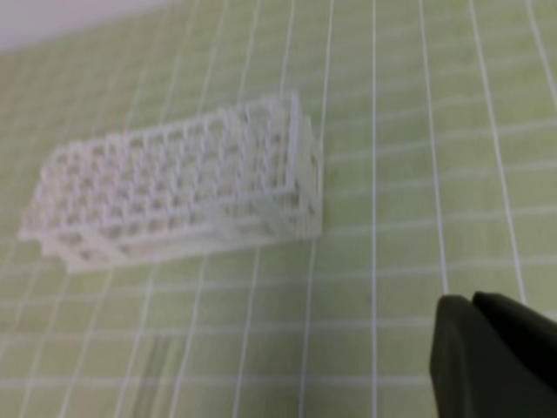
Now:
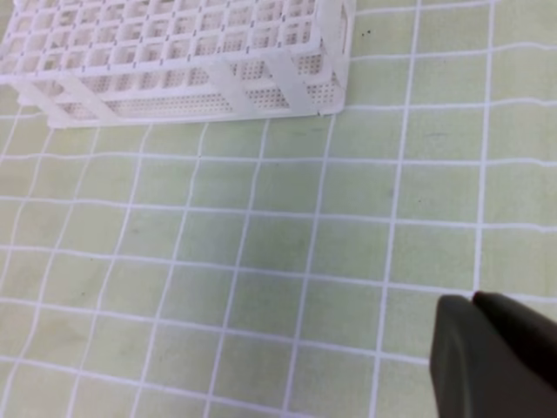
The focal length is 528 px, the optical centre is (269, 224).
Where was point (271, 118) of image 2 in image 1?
[261, 246]
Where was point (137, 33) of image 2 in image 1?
[146, 191]
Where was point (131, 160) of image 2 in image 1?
[141, 293]
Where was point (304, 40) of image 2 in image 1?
[283, 183]
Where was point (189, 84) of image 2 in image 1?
[190, 225]
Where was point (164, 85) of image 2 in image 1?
[169, 228]
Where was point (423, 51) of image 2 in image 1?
[382, 184]
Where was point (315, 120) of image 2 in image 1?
[298, 245]
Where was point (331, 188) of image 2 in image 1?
[317, 300]
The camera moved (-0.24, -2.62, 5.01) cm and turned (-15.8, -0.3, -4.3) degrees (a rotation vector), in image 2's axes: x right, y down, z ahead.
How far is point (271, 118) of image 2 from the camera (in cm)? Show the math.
Same point in image 1: (261, 246)
Lens distortion: small
Without the rotation = (261, 246) rotated by (15.8, 0.3, 4.3) degrees = (268, 98)
Parallax in y = 98 - 118 = -20 px
Pixels from centre = 98 - 224 = -126 px
Depth = (focal length * move down - pixels from centre * move ahead) / parallax = (528 * (-2.62) - (-126) * 5.01) / (-20) = (-1383.36 - (-631.26)) / (-20) = -752.1 / (-20) = 37.6 cm
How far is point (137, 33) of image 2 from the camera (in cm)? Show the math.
Same point in image 1: (146, 191)
Lens distortion: small
Without the rotation = (146, 191) rotated by (15.8, 0.3, 4.3) degrees = (150, 29)
Parallax in x = 150 - 137 = 13 px
Pixels from centre = 150 - 269 = -119 px
Depth = (focal length * move right - pixels from centre * move ahead) / parallax = (528 * (-0.24) - (-119) * 5.01) / 13 = (-126.72 - (-596.19)) / 13 = 469.47 / 13 = 36.1 cm
